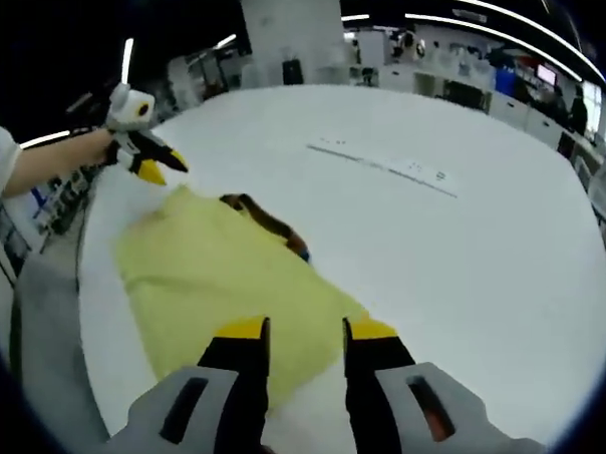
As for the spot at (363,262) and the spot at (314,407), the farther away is the spot at (363,262).
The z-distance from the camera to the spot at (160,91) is 3449 millimeters.
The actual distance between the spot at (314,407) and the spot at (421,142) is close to 453 millimeters.
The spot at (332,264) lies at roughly 212 millimeters from the camera.
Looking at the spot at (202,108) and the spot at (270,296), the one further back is the spot at (202,108).
